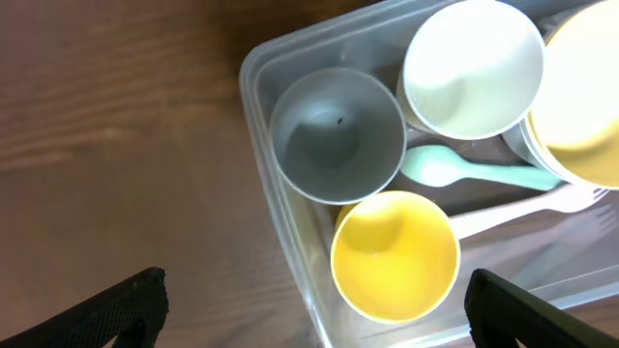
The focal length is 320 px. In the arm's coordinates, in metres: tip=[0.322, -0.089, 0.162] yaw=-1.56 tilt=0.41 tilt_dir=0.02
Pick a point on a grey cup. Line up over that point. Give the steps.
Grey cup: pixel (338, 129)
Going straight down, the gripper lands at: (311, 204)
Offset right in the picture ≈ 0.019 m
Offset up in the picture ≈ 0.060 m
Picture right, in the arm's axes = (cos(yaw), sin(yaw)) = (cos(-1.56), sin(-1.56)) = (0.011, -1.000)
Picture up, in the arm's axes = (-sin(yaw), cos(yaw)) = (1.000, 0.011)
Move = offset right * picture right + offset up * picture up = 0.019 * (0.011, -1.000) + 0.060 * (1.000, 0.011) = (0.060, -0.018) m
New position = tip + move = (0.322, -0.089) + (0.060, -0.018) = (0.382, -0.107) m
Length of the move = sqrt(0.060^2 + (-0.018)^2) = 0.063 m
Lined up before the move (within 0.02 m)? 0.063 >= 0.02, so no
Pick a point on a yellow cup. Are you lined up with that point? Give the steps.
Yellow cup: pixel (397, 246)
Going straight down, the gripper lands at: (311, 204)
Offset right in the picture ≈ 0.058 m
Offset up in the picture ≈ -0.020 m
Picture right, in the arm's axes = (cos(yaw), sin(yaw)) = (cos(-1.56), sin(-1.56)) = (0.011, -1.000)
Picture up, in the arm's axes = (-sin(yaw), cos(yaw)) = (1.000, 0.011)
Move = offset right * picture right + offset up * picture up = 0.058 * (0.011, -1.000) + (-0.020) * (1.000, 0.011) = (-0.019, -0.058) m
New position = tip + move = (0.322, -0.089) + (-0.019, -0.058) = (0.303, -0.147) m
Length of the move = sqrt((-0.019)^2 + (-0.058)^2) = 0.061 m
Lined up (within 0.02 m)? 0.061 >= 0.02, so no
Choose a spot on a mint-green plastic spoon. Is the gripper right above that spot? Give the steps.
Mint-green plastic spoon: pixel (435, 167)
Going straight down, the gripper lands at: (311, 204)
Offset right in the picture ≈ 0.099 m
Offset up in the picture ≈ 0.033 m
Picture right, in the arm's axes = (cos(yaw), sin(yaw)) = (cos(-1.56), sin(-1.56)) = (0.011, -1.000)
Picture up, in the arm's axes = (-sin(yaw), cos(yaw)) = (1.000, 0.011)
Move = offset right * picture right + offset up * picture up = 0.099 * (0.011, -1.000) + 0.033 * (1.000, 0.011) = (0.034, -0.099) m
New position = tip + move = (0.322, -0.089) + (0.034, -0.099) = (0.356, -0.188) m
Length of the move = sqrt(0.034^2 + (-0.099)^2) = 0.105 m
Lined up (within 0.02 m)? 0.105 >= 0.02, so no
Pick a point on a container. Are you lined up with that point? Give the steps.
Container: pixel (548, 250)
Going straight down, the gripper lands at: (311, 204)
Offset right in the picture ≈ 0.206 m
Offset up in the picture ≈ -0.038 m
Picture right, in the arm's axes = (cos(yaw), sin(yaw)) = (cos(-1.56), sin(-1.56)) = (0.011, -1.000)
Picture up, in the arm's axes = (-sin(yaw), cos(yaw)) = (1.000, 0.011)
Move = offset right * picture right + offset up * picture up = 0.206 * (0.011, -1.000) + (-0.038) * (1.000, 0.011) = (-0.036, -0.206) m
New position = tip + move = (0.322, -0.089) + (-0.036, -0.206) = (0.286, -0.295) m
Length of the move = sqrt((-0.036)^2 + (-0.206)^2) = 0.209 m
Lined up (within 0.02 m)? 0.209 >= 0.02, so no
